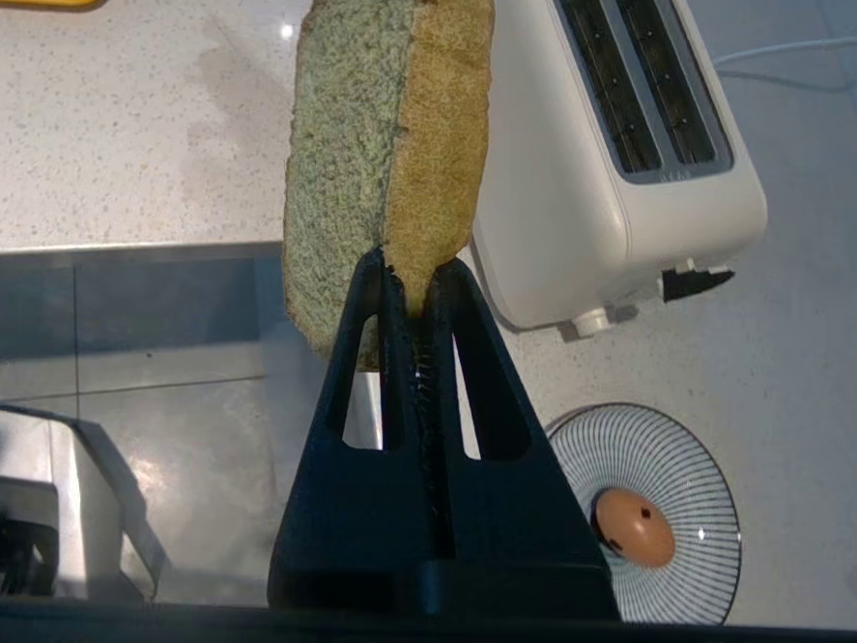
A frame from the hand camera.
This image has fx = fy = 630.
gripper opening for the brown egg at column 632, row 527 - 4.2 centimetres.
farther item, the striped plate at column 685, row 488 vs the white toaster at column 627, row 131 - The striped plate.
spatial distance the striped plate at column 685, row 488 to the brown egg at column 632, row 527 - 8.2 centimetres.
